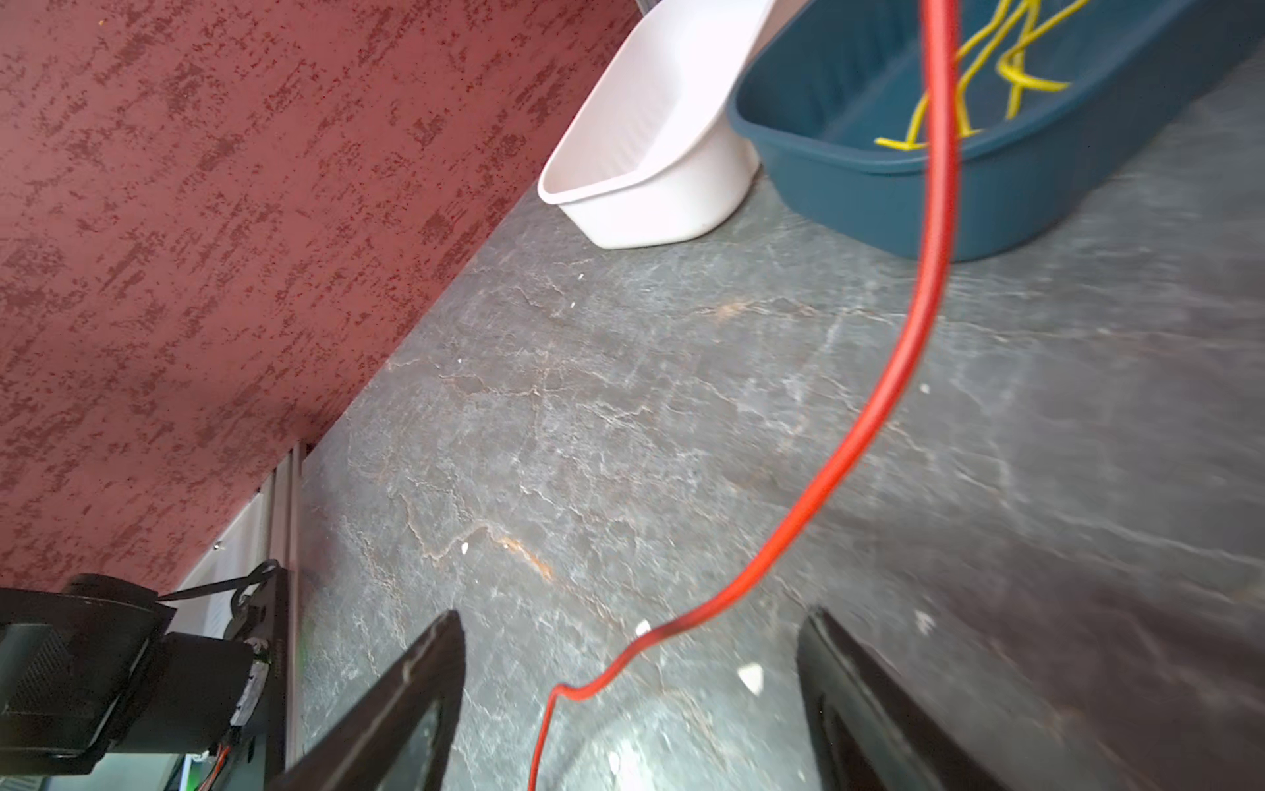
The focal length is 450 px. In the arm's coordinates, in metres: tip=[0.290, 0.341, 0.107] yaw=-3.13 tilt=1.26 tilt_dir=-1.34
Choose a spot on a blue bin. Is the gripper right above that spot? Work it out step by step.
Blue bin: at (891, 186)
Going straight down, the gripper lands at: (774, 700)
Error right in the picture ≈ 0.098 m
Error up in the picture ≈ 0.135 m
Picture right, in the arm's axes = (cos(yaw), sin(yaw)) = (cos(-3.13), sin(-3.13)) = (-1.000, -0.012)
Picture up, in the arm's axes = (-sin(yaw), cos(yaw)) = (0.012, -1.000)
Move = error right · picture right + error up · picture up = 0.098 · (-1.000, -0.012) + 0.135 · (0.012, -1.000) = (-0.096, -0.136) m
Target = tip + move = (0.290, 0.341) + (-0.096, -0.136) = (0.194, 0.205) m
Distance to move = √((-0.096)² + (-0.136)²) = 0.166 m
Lined up (within 0.02 m)? 0.166 ≥ 0.02, so no
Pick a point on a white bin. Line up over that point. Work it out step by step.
White bin: at (651, 136)
Going straight down, the gripper lands at: (774, 700)
Error right in the picture ≈ -0.012 m
Error up in the picture ≈ 0.410 m
Picture right, in the arm's axes = (cos(yaw), sin(yaw)) = (cos(-3.13), sin(-3.13)) = (-1.000, -0.012)
Picture up, in the arm's axes = (-sin(yaw), cos(yaw)) = (0.012, -1.000)
Move = error right · picture right + error up · picture up = -0.012 · (-1.000, -0.012) + 0.410 · (0.012, -1.000) = (0.017, -0.410) m
Target = tip + move = (0.290, 0.341) + (0.017, -0.410) = (0.307, -0.069) m
Distance to move = √(0.017² + (-0.410)²) = 0.410 m
Already lined up (within 0.02 m)? 0.410 ≥ 0.02, so no
